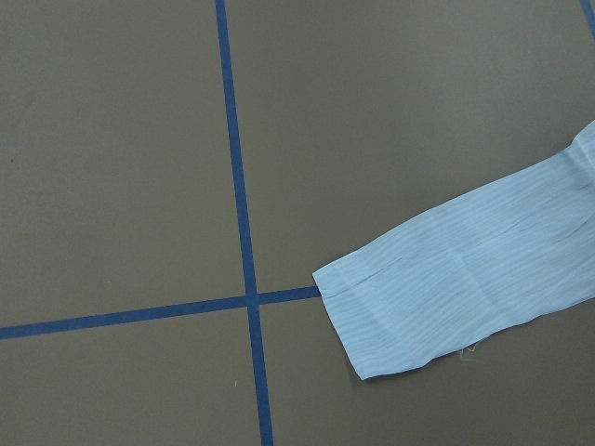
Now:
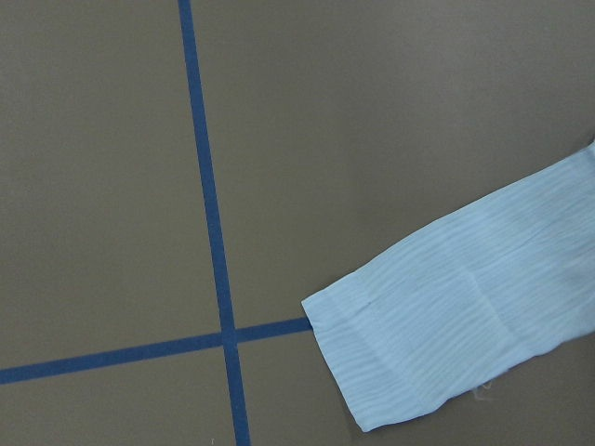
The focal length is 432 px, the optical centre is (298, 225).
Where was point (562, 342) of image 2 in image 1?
[540, 315]
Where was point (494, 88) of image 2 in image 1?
[480, 101]
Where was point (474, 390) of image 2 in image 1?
[460, 352]
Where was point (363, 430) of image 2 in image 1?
[361, 378]
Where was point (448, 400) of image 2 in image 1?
[436, 357]
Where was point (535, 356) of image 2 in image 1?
[515, 326]
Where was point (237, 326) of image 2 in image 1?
[259, 291]
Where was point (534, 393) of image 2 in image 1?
[514, 358]
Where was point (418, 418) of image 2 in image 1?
[410, 374]
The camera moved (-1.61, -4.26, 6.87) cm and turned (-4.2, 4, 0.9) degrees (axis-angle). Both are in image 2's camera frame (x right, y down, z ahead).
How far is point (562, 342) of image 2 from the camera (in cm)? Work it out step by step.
Match in image 1: (540, 315)
Lens distortion: small
Corrected for the turn = (540, 315) rotated by (4.2, -4, -0.9) degrees = (500, 276)
Disparity in y = 276 − 342 = -66 px
Pixels from centre = 276 − 225 = 51 px
Depth = (focal length × move down − pixels from centre × move ahead) / disparity = (432 × (-4.26) − 51 × 6.87) / (-66) = (-1840.32 − 350.37) / (-66) = -2190.69 / (-66) = 33.2 cm
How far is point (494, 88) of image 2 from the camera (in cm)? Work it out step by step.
Match in image 1: (480, 101)
Lens distortion: small
Corrected for the turn = (480, 101) rotated by (4.2, -4, -0.9) degrees = (447, 67)
Disparity in x = 447 − 494 = -47 px
Pixels from centre = 447 − 298 = 149 px
Depth = (focal length × move right − pixels from centre × move ahead) / disparity = (432 × (-1.61) − 149 × 6.87) / (-47) = (-695.52 − 1023.63) / (-47) = -1719.15 / (-47) = 36.6 cm
